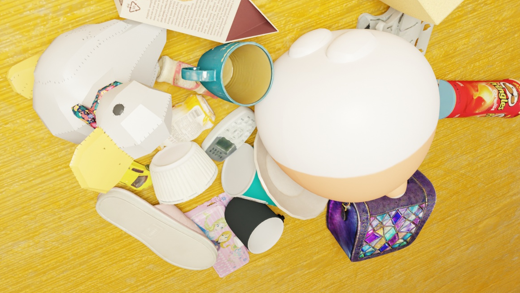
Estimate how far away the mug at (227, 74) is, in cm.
57.7
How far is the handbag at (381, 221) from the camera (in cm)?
94.1
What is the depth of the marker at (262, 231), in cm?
89.6
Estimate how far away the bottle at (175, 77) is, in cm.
63.7
